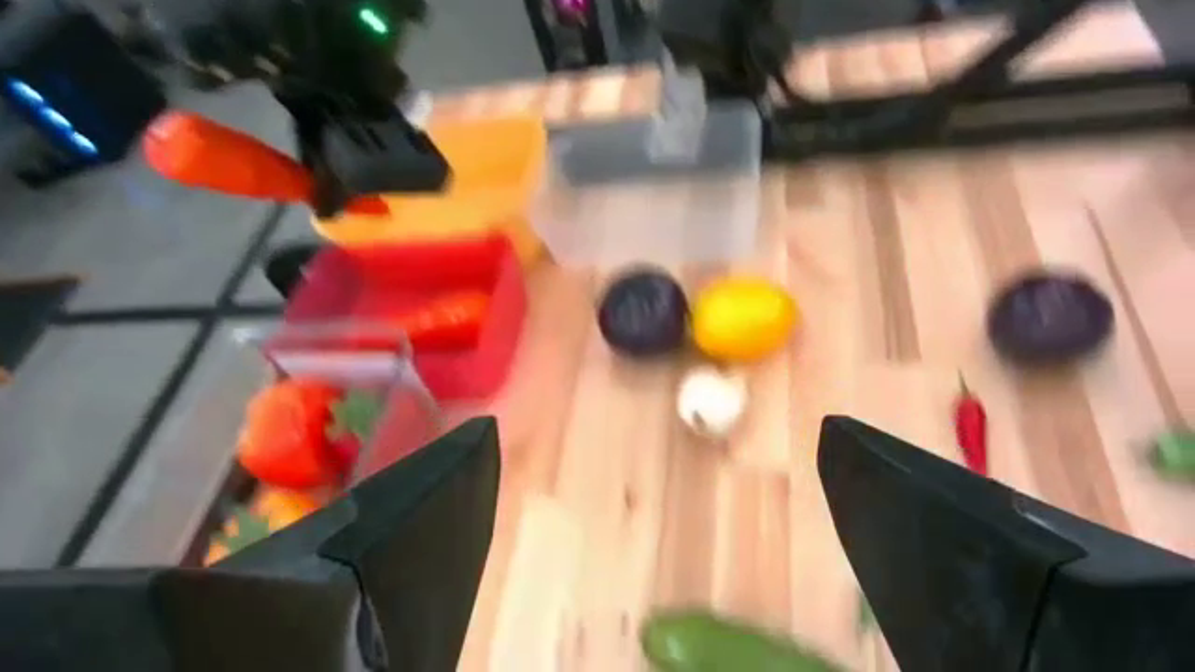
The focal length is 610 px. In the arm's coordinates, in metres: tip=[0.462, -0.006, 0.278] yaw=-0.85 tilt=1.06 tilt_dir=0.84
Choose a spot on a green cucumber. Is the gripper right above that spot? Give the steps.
Green cucumber: pixel (695, 643)
Where the gripper would land: below the image
Offset right in the image ≈ -0.014 m
Offset up in the image ≈ 0.025 m
Image right, in the arm's axes = (cos(yaw), sin(yaw)) = (cos(-0.85), sin(-0.85)) = (0.660, -0.751)
Image up, in the arm's axes = (-sin(yaw), cos(yaw)) = (0.751, 0.660)
Move = offset right × image right + offset up × image up = -0.014 × (0.660, -0.751) + 0.025 × (0.751, 0.660) = (0.010, 0.027) m
Goal = tip + move = (0.462, -0.006) + (0.010, 0.027) = (0.472, 0.021) m
Distance to move = √(0.010² + 0.027²) = 0.029 m
Lined up (within 0.02 m)? 0.029 ≥ 0.02, so no
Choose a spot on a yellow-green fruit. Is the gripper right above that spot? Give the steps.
Yellow-green fruit: pixel (744, 308)
Where the gripper would land: below the image
Offset right in the image ≈ 0.039 m
Offset up in the image ≈ 0.228 m
Image right, in the arm's axes = (cos(yaw), sin(yaw)) = (cos(-0.85), sin(-0.85)) = (0.660, -0.751)
Image up, in the arm's axes = (-sin(yaw), cos(yaw)) = (0.751, 0.660)
Move = offset right × image right + offset up × image up = 0.039 × (0.660, -0.751) + 0.228 × (0.751, 0.660) = (0.197, 0.121) m
Goal = tip + move = (0.462, -0.006) + (0.197, 0.121) = (0.659, 0.115) m
Distance to move = √(0.197² + 0.121²) = 0.231 m
Lined up (within 0.02 m)? 0.231 ≥ 0.02, so no
